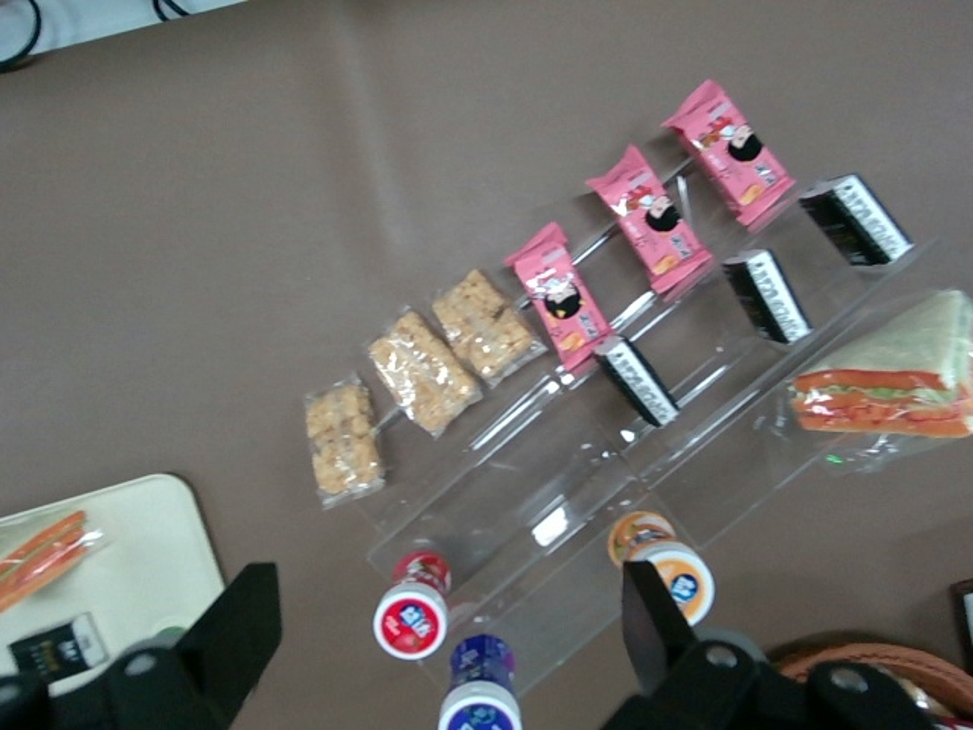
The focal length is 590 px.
<question>Estimate how much forward motion is left before the fingertips draw level with the sandwich near (900, 379). I need it in meters. Roughly is fine. Return JSON.</question>
<answer>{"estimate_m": 0.20}</answer>
<question>Along the tool's pointing axis, how far past the tip is the blue-lidded canister near (481, 700)? I need it in meters. Roughly is fine. Return JSON.</question>
<answer>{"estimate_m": 0.20}</answer>
<question>How do I reposition the tool tip sideways and up or down so it's aimed at the sandwich near (900, 379)? I need it in meters. Roughly is fine. Return JSON. Use signs: + is right and up.</question>
<answer>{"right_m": 0.26, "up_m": 0.02}</answer>
